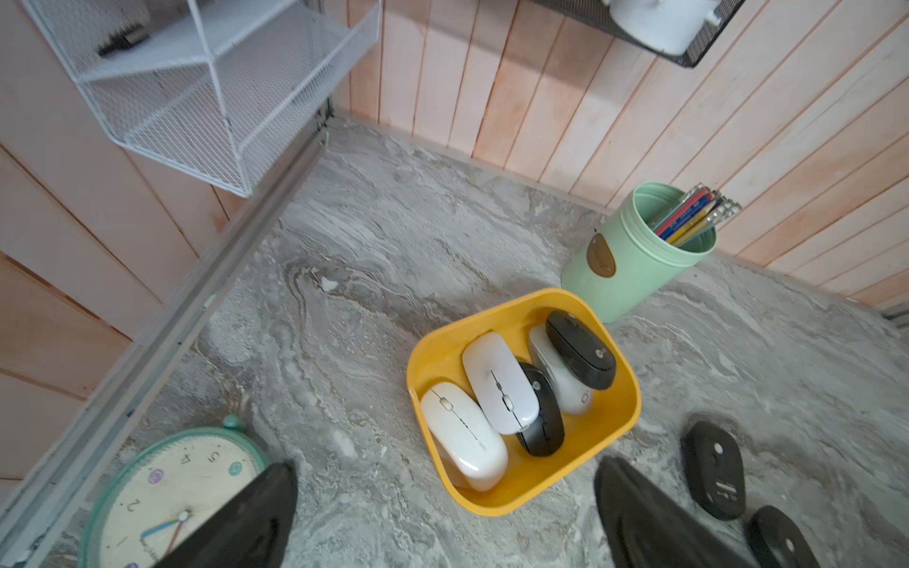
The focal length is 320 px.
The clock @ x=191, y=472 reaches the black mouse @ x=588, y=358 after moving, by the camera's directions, 360 millimeters right, 73 millimeters up and 73 millimeters forward.
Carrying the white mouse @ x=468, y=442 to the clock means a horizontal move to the left in the frame.
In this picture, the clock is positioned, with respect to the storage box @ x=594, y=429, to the left.
